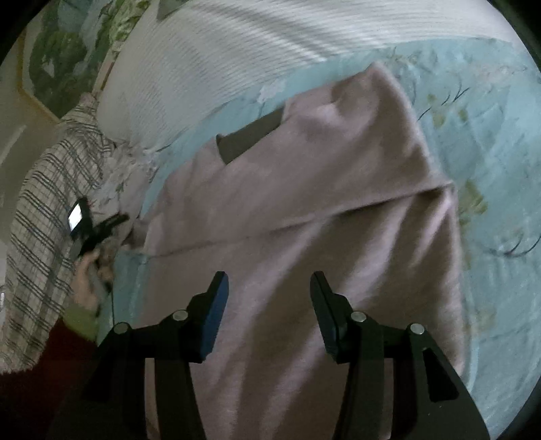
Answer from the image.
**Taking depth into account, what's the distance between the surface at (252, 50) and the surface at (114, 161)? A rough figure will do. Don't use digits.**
sixty-four centimetres

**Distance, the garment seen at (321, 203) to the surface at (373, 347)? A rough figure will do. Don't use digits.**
fifteen centimetres

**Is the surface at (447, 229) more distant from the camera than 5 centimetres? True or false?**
true

